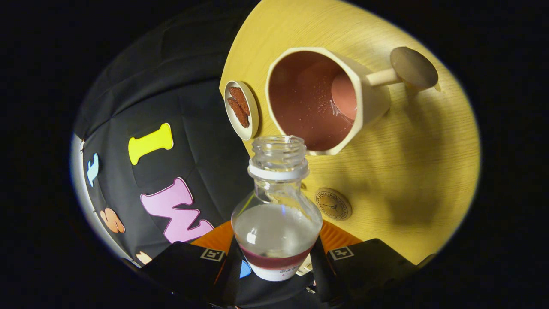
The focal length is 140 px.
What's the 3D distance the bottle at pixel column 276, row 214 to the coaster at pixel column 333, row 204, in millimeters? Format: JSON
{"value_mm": 227}
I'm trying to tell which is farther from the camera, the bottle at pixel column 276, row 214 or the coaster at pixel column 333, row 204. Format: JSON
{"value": "coaster"}
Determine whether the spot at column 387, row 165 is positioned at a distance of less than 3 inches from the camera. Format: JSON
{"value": false}
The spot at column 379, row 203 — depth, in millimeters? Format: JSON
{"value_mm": 170}
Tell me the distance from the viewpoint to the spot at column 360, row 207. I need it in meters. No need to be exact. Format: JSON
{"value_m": 0.21}
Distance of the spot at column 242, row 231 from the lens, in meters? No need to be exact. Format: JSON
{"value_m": 0.08}
